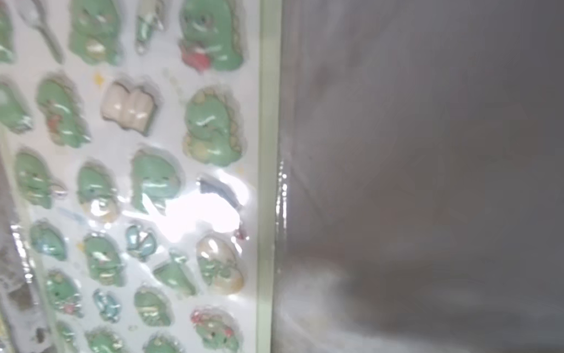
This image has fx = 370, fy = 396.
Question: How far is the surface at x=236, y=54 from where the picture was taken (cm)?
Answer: About 8.8 centimetres from the camera.

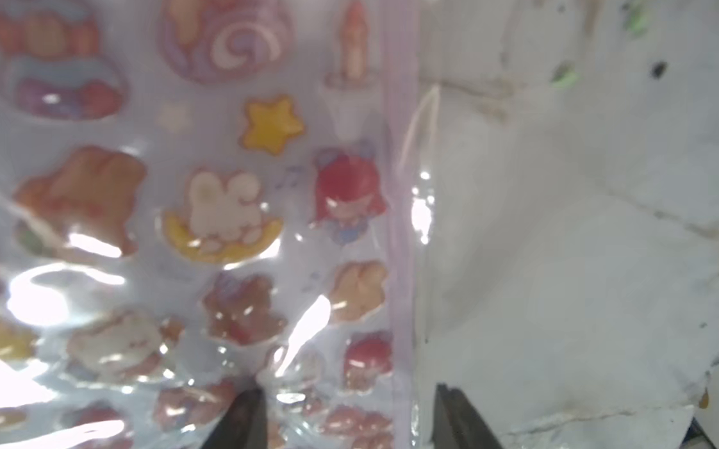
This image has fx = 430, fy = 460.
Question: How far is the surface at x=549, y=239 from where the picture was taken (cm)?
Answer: About 9.6 centimetres from the camera.

